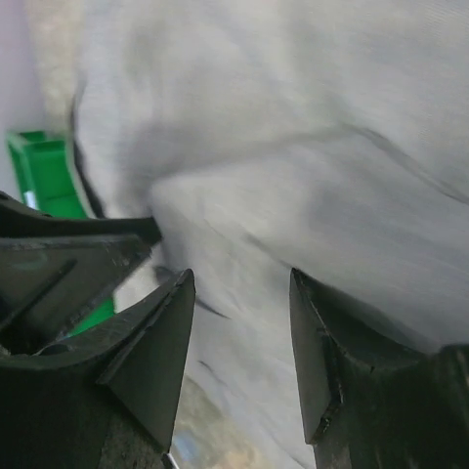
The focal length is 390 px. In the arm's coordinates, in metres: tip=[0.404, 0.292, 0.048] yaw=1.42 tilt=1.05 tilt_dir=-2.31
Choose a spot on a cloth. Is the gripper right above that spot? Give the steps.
Cloth: at (362, 144)
Spot straight below the gripper: (283, 266)
Gap right in the image ≈ 0.028 m
Gap up in the image ≈ 0.053 m
Image right, in the arm's axes = (cos(yaw), sin(yaw)) = (cos(1.42), sin(1.42)) = (0.150, 0.989)
Image up, in the arm's axes = (-sin(yaw), cos(yaw)) = (-0.989, 0.150)
Move = gap right × image right + gap up × image up = 0.028 × (0.150, 0.989) + 0.053 × (-0.989, 0.150) = (-0.048, 0.036) m
Target = tip + move = (0.404, 0.292) + (-0.048, 0.036) = (0.356, 0.328) m
Length of the move = √((-0.048)² + 0.036²) = 0.060 m
Lined up (within 0.02 m)? 0.060 ≥ 0.02, so no
